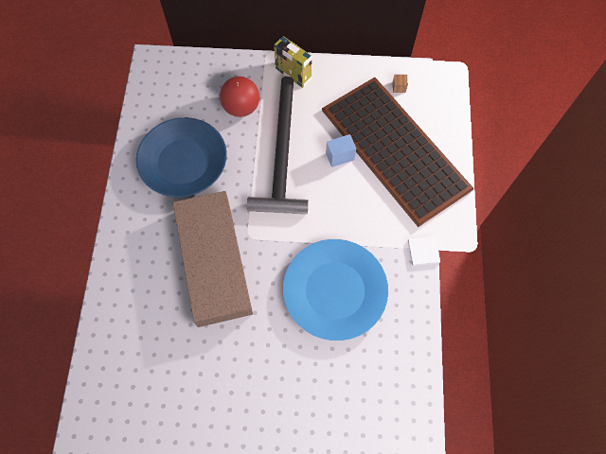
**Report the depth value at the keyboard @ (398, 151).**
110.5cm

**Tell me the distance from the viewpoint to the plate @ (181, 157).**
111.4cm

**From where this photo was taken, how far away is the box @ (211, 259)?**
99.7cm

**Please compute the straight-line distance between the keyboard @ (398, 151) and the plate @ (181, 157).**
41.0cm

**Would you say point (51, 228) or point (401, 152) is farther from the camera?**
Point (51, 228)

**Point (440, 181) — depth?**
108.5cm

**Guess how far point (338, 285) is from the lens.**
102.0cm

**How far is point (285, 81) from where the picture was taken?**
115.3cm

